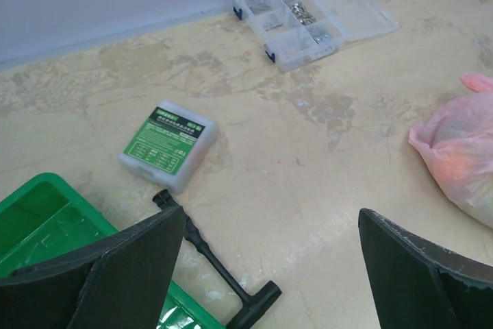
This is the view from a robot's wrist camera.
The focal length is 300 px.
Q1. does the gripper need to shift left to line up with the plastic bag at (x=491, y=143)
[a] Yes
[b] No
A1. b

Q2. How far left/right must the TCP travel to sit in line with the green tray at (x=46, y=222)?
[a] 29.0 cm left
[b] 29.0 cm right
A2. a

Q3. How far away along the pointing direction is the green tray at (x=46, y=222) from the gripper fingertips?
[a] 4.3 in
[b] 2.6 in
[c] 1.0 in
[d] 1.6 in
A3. a

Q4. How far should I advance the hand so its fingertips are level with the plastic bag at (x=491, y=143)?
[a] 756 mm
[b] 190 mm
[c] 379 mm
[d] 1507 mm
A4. b

